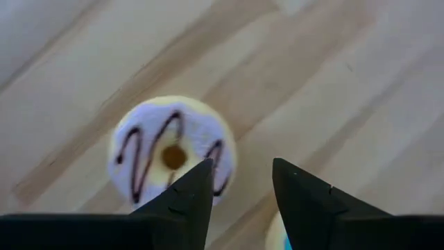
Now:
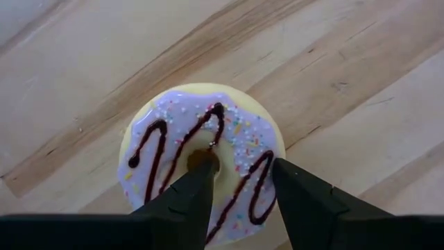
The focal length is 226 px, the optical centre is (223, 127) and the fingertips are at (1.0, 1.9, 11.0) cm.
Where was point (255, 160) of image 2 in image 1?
[209, 148]
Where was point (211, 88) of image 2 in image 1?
[170, 99]
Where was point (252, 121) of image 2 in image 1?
[204, 119]
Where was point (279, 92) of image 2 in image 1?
[227, 94]
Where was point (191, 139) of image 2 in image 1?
[161, 138]
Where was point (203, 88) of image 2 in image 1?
[165, 100]
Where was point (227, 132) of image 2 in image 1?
[186, 130]
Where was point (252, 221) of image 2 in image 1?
[213, 193]
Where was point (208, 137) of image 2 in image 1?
[173, 135]
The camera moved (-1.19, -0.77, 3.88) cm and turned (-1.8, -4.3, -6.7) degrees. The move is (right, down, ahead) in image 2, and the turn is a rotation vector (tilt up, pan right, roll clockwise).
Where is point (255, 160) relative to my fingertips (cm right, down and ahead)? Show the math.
Match in image 1: (209, 148)
Lens distortion: small
Corrected for the turn = (209, 148) rotated by (1.8, 4.3, 6.7) degrees = (224, 140)
Parallax in x = 224 - 255 = -31 px
Pixels from centre = 224 - 223 = 1 px
Depth = (focal length × move right - pixels from centre × move ahead) / parallax = (226 × (-1.19) - 1 × 3.88) / (-31) = (-268.94 - 3.88) / (-31) = -272.82 / (-31) = 8.8 cm
Right of the camera = (x - centre x) × depth / focal length = (255 - 223) × 8.8 / 226 = 1.2 cm
Down from the camera = (y - centre y) × depth / focal length = (160 - 127) × 8.8 / 226 = 1.3 cm
Offset = (right, down, depth) - fingertips = (1.2, 1.3, 8.8) - (1.0, 1.9, 11.0) = (0.2, -0.6, -2.2) cm
Would closing now pinch that exact spot? maybe
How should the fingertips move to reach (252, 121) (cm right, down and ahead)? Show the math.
Match in image 1: (204, 119)
Lens distortion: small
Corrected for the turn = (204, 119) rotated by (1.8, 4.3, 6.7) degrees = (222, 111)
Parallax in x = 222 - 252 = -30 px
Pixels from centre = 222 - 223 = -1 px
Depth = (focal length × move right - pixels from centre × move ahead) / parallax = (226 × (-1.19) - (-1) × 3.88) / (-30) = (-268.94 - (-3.88)) / (-30) = -265.06 / (-30) = 8.8 cm
Right of the camera = (x - centre x) × depth / focal length = (252 - 223) × 8.8 / 226 = 1.1 cm
Down from the camera = (y - centre y) × depth / focal length = (121 - 127) × 8.8 / 226 = -0.2 cm
Offset = (right, down, depth) - fingertips = (1.1, -0.2, 8.8) - (1.0, 1.9, 11.0) = (0.1, -2.1, -2.2) cm
Would closing now pinch that exact spot? no
